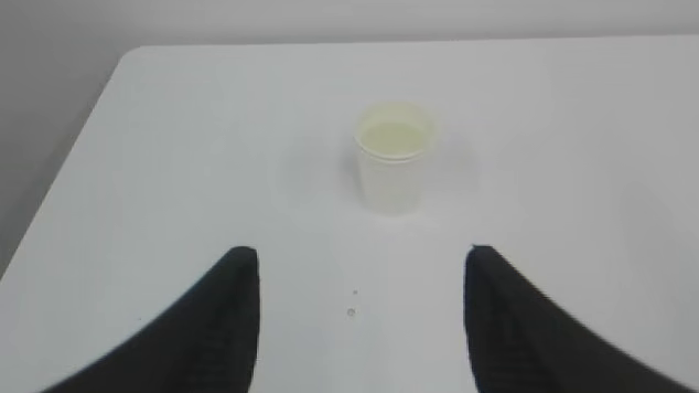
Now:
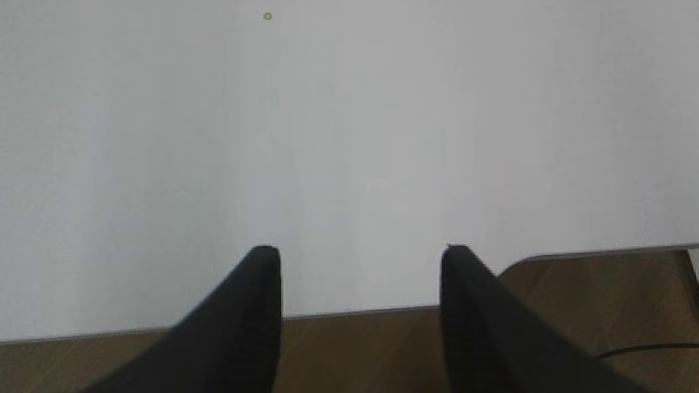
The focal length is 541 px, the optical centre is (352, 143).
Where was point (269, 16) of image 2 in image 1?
[352, 312]
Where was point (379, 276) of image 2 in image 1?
out of view
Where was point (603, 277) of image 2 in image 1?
out of view
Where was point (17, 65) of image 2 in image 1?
hidden
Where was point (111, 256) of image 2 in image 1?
out of view
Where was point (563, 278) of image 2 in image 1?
out of view
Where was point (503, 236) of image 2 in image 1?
out of view
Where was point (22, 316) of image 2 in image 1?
out of view
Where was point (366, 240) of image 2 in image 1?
out of view
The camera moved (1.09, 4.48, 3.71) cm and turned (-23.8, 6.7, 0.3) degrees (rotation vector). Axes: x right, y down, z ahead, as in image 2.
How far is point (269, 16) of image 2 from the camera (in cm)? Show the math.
In image 1: (352, 312)
Lens distortion: small
With the camera's turn undone = (352, 312) rotated by (23.8, -6.7, -0.3) degrees = (289, 82)
Parallax in y = 82 − 16 = 66 px
Pixels from centre = 82 − 143 = -61 px
Depth = (focal length × move down − pixels from centre × move ahead) / parallax = (541 × 4.48 − (-61) × 3.71) / 66 = (2423.68 − (-226.31)) / 66 = 2649.99 / 66 = 40.2 cm
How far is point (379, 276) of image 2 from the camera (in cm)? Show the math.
In image 1: out of view, so can't triangulate
Depth ≈ 32.9 cm
